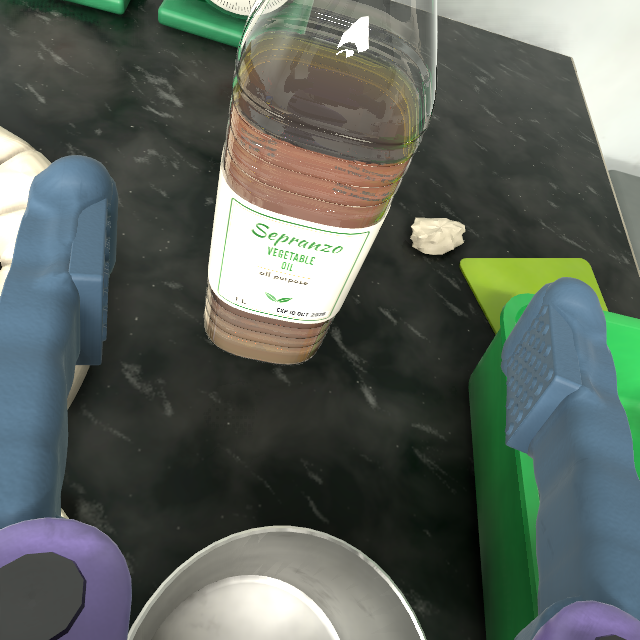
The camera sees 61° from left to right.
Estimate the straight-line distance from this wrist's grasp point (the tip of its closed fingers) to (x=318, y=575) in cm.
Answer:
16.6

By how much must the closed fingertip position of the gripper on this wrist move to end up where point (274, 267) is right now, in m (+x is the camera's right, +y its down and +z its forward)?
(-0.024, -0.012, 0.125)

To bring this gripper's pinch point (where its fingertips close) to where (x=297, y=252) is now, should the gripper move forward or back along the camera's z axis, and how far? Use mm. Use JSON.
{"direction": "forward", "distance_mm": 115}

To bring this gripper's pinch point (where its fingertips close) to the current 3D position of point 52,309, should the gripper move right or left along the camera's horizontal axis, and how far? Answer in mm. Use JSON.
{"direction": "left", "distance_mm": 44}

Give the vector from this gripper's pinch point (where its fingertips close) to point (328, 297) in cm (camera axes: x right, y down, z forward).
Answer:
(0.2, 0.1, 14.6)

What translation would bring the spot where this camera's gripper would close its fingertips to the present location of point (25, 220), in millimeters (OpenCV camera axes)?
(-57, -6, -34)

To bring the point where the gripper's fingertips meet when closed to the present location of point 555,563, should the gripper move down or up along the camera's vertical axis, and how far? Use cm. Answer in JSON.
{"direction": "down", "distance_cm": 5.2}

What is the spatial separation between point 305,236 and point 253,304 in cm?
6.2

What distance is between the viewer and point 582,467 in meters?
0.092

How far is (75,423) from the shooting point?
295 mm

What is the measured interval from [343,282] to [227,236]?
0.204 ft

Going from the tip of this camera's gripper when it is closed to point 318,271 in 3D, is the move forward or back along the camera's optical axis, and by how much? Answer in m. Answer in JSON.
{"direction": "forward", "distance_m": 0.125}

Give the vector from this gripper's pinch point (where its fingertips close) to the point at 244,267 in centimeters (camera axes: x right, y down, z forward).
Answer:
(-3.9, -1.3, 12.9)

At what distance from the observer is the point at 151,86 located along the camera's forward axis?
461 millimetres

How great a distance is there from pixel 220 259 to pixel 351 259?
2.61 inches

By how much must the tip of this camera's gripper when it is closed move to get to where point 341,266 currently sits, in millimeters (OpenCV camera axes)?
(8, -13, 124)

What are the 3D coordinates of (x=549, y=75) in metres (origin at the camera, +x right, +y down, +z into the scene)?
(0.274, -0.292, 0.646)

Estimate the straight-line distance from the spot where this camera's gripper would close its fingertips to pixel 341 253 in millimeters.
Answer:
117

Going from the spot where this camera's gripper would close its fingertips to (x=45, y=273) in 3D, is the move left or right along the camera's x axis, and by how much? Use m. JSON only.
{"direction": "left", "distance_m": 0.048}

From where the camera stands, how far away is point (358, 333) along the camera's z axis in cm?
37.4
